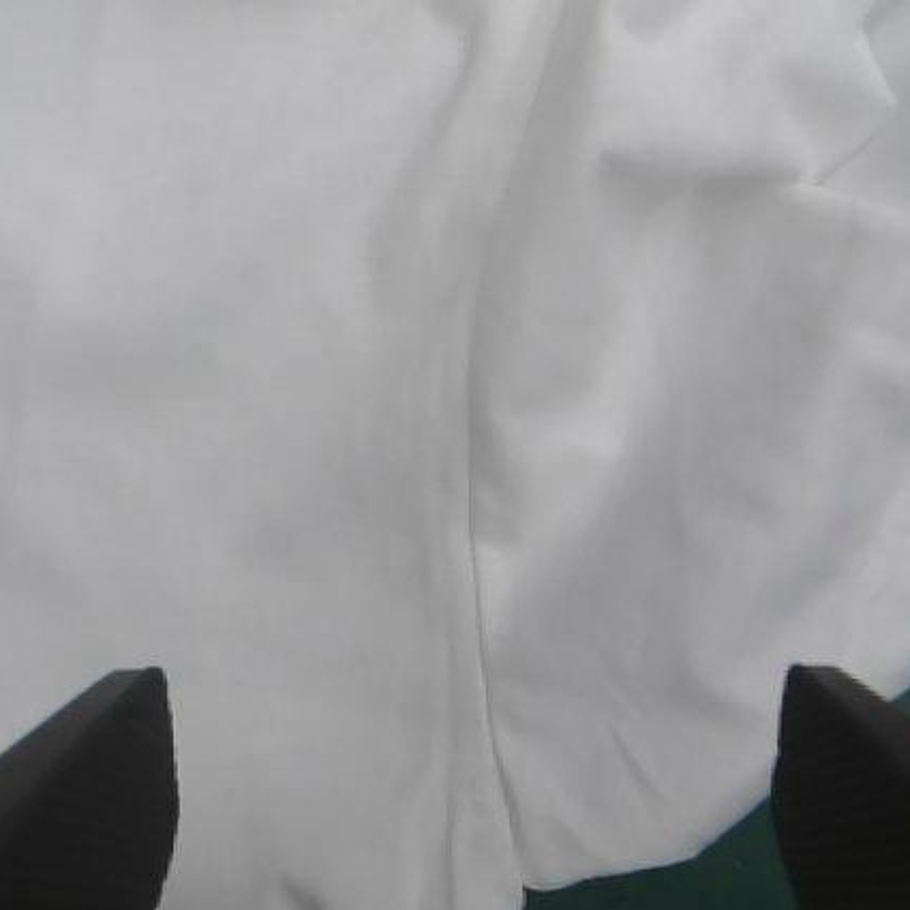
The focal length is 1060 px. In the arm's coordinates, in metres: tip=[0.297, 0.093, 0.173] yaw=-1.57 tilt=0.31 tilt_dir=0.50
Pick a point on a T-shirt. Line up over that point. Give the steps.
T-shirt: pixel (469, 384)
Where the gripper would land: (531, 580)
Error right in the picture ≈ -0.014 m
Error up in the picture ≈ 0.040 m
Picture right, in the arm's axes = (cos(yaw), sin(yaw)) = (cos(-1.57), sin(-1.57)) = (0.001, -1.000)
Picture up, in the arm's axes = (-sin(yaw), cos(yaw)) = (1.000, 0.001)
Move = error right × picture right + error up × picture up = -0.014 × (0.001, -1.000) + 0.040 × (1.000, 0.001) = (0.040, 0.014) m
New position = tip + move = (0.297, 0.093) + (0.040, 0.014) = (0.337, 0.107) m
Length of the move = √(0.040² + 0.014²) = 0.042 m
Lined up already (within 0.02 m)? 0.042 ≥ 0.02, so no
